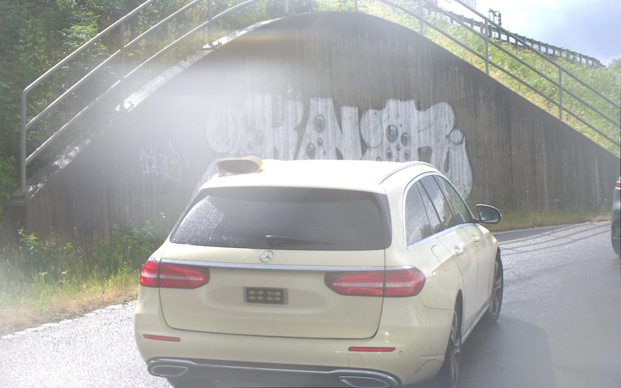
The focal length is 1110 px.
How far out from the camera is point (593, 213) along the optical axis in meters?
21.3

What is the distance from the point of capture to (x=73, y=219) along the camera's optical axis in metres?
13.6

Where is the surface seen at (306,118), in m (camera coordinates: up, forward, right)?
(1.14, 17.79, -0.03)

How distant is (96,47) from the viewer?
15132 millimetres

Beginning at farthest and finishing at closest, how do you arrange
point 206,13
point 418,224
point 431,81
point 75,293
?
point 431,81
point 206,13
point 75,293
point 418,224

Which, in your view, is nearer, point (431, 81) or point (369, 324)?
point (369, 324)

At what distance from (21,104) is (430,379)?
10834 mm

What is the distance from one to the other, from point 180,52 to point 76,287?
5.64m

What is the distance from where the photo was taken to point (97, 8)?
1766 cm

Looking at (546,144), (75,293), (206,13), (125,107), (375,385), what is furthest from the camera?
(546,144)

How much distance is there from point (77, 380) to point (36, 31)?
1058 cm

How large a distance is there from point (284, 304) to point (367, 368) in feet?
1.83

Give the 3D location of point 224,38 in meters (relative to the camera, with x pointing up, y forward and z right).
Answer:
(2.35, 17.36, -1.32)

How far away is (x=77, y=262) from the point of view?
13172 millimetres

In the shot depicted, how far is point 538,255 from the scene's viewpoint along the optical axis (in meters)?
15.1

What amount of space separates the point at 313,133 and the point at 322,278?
476 inches

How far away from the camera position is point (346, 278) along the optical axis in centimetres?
580

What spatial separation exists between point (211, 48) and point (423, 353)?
465 inches

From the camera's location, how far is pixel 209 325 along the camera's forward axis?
600 centimetres

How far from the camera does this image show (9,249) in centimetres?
1309

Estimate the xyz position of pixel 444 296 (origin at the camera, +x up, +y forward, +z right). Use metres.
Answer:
(-0.59, 6.16, 0.76)

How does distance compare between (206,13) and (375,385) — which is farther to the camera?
(206,13)

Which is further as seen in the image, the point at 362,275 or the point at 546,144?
the point at 546,144
